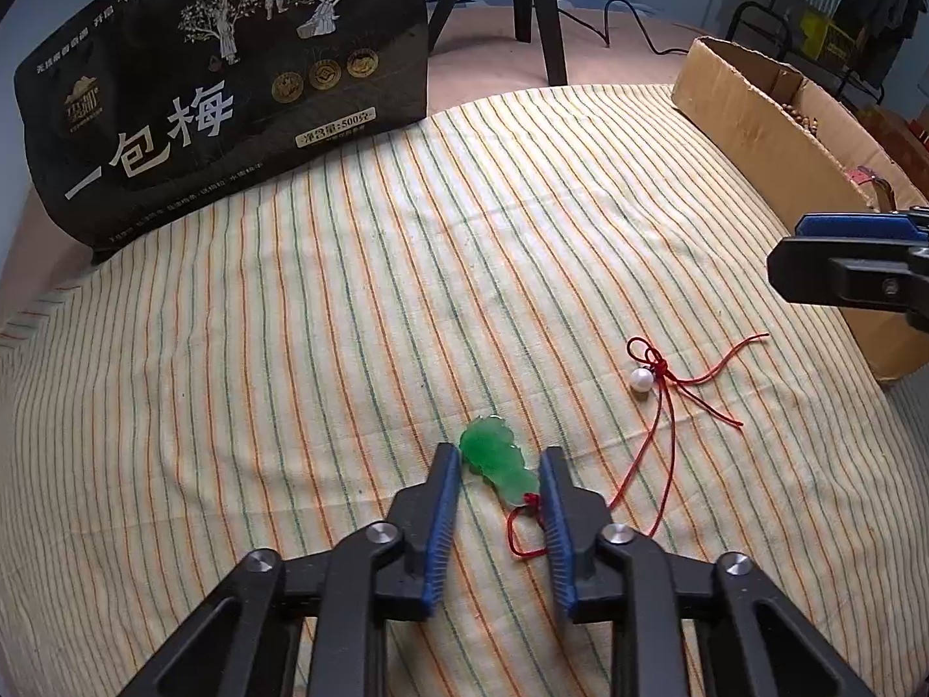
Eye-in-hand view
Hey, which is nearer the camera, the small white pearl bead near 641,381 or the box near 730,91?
The small white pearl bead.
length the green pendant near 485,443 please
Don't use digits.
One inch.
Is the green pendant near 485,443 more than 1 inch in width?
Nope.
